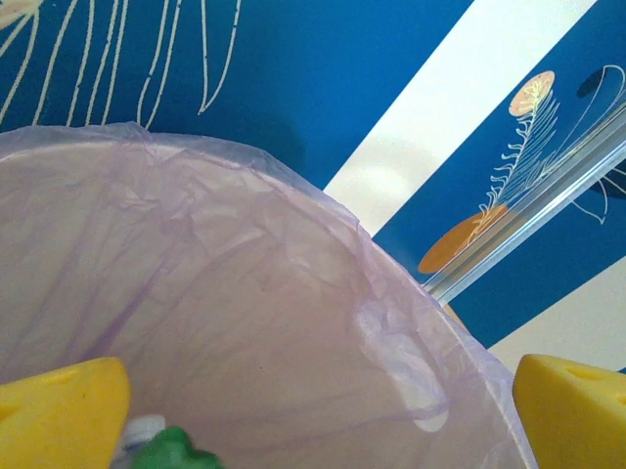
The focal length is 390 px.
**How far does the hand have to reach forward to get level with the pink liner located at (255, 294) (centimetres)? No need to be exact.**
About 16 centimetres

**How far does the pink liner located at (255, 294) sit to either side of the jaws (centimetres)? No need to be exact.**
Left 4 centimetres

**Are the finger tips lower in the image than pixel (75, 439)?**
No

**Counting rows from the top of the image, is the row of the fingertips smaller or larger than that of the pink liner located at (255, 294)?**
Larger

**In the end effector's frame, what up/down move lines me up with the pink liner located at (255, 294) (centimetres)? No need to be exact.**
Down 9 centimetres

